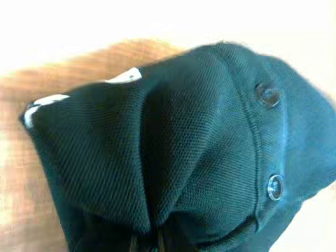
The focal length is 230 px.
Question: Report the depth value at the spot at (158,52). Measure in cm. Roughly is fine. Format: JSON
Answer: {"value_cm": 12}

Question: Less than 5 centimeters from the camera: is that where the spot at (35,79) is? Format: JSON
Answer: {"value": false}

Question: Let me check the distance from the spot at (216,61) to the spot at (158,52). Measure in cm. Roughly is fine. Format: JSON
Answer: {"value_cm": 4}

